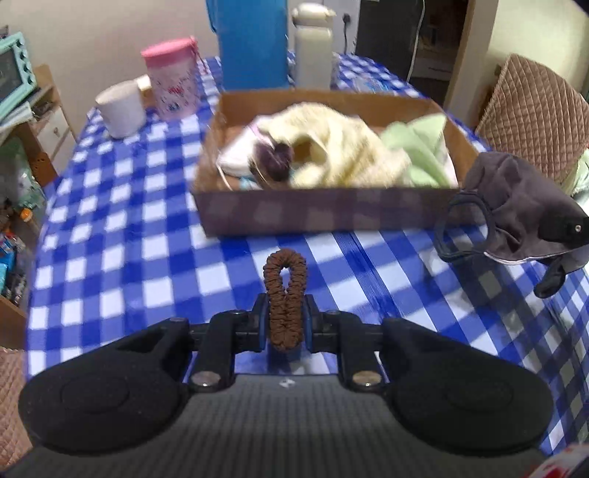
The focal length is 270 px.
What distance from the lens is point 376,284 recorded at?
24.3cm

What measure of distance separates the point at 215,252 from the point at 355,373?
0.22m

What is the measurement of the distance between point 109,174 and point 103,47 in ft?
3.00

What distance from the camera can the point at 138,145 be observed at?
374 mm

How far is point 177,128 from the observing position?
1.300 feet

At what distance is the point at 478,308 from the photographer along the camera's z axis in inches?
8.77

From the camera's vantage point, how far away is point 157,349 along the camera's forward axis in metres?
0.07

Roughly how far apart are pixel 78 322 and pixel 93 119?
507 mm

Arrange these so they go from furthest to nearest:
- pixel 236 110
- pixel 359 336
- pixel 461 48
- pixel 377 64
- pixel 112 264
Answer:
pixel 461 48
pixel 377 64
pixel 236 110
pixel 112 264
pixel 359 336

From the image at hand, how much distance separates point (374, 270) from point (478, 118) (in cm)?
222.7

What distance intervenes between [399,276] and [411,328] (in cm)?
17.7

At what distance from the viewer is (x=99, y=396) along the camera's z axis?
44 millimetres

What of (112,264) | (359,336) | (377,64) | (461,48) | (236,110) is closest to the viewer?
(359,336)

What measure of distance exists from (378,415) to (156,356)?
60mm

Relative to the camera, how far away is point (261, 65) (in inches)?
15.81

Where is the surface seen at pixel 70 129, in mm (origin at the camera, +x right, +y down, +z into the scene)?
(-1007, -480, 911)

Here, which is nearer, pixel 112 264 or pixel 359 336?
pixel 359 336

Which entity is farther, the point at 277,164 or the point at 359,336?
the point at 277,164

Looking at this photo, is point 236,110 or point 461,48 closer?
point 236,110

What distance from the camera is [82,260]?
25.3 centimetres

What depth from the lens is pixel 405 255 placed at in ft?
0.87

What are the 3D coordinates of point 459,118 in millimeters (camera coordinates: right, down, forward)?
(1366, -910, 1722)

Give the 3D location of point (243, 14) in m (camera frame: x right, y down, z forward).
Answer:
(-0.067, -0.341, 0.323)
